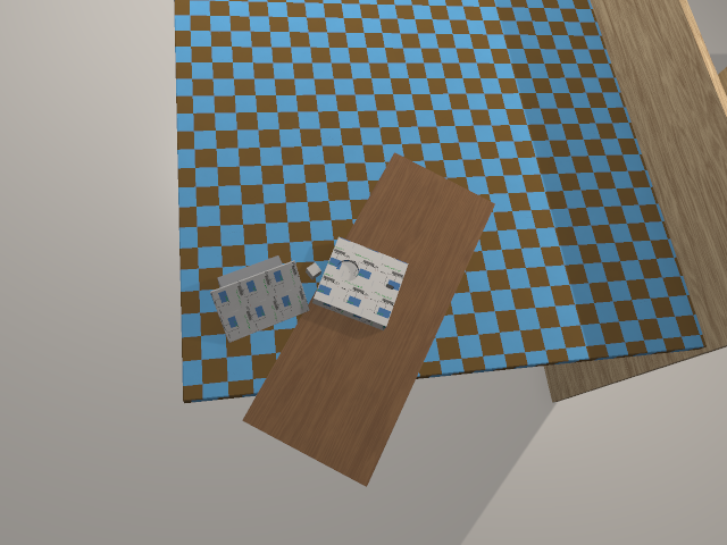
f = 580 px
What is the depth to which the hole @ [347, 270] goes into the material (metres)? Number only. 0.009
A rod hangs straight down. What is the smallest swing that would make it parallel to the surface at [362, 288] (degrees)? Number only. 90
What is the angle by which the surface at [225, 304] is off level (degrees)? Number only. 40
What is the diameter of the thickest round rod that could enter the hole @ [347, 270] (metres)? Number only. 0.047
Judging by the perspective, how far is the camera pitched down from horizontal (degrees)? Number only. 67
